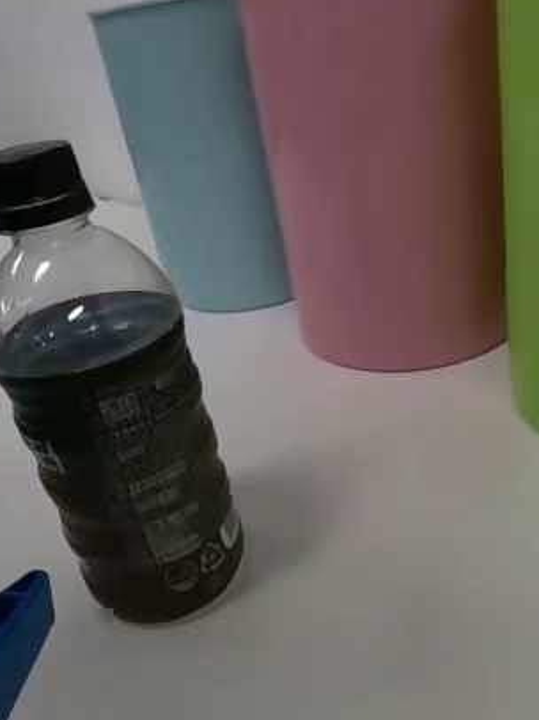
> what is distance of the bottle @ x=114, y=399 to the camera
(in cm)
23.7 cm
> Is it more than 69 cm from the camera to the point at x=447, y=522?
no
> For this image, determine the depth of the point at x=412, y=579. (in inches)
11.0 in
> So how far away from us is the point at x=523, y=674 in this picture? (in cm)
23.2 cm
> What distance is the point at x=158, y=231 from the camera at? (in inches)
21.8 in
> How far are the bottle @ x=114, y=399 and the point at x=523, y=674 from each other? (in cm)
16.9 cm
